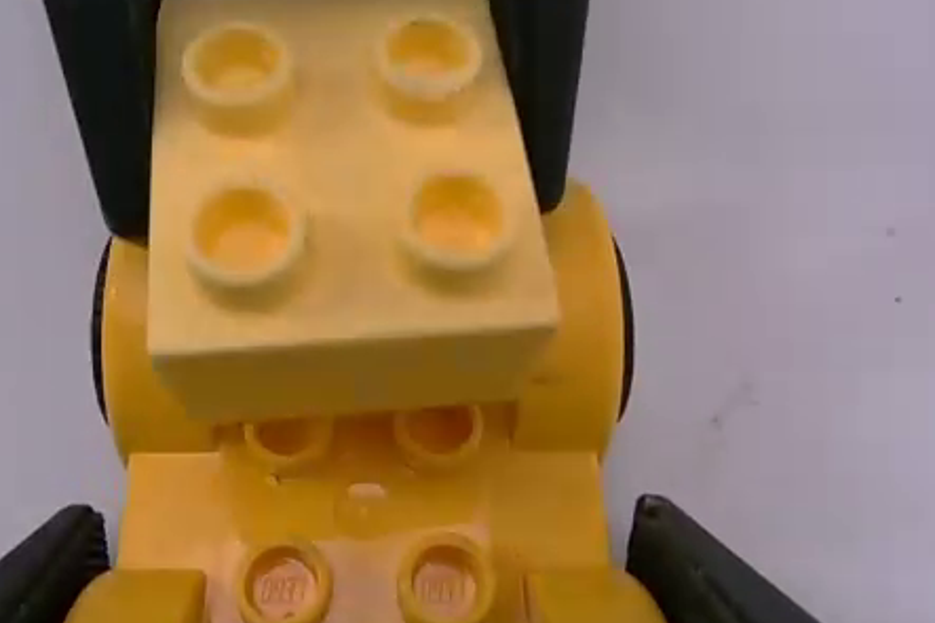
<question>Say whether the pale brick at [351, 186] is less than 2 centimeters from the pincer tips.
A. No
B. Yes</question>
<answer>A.</answer>
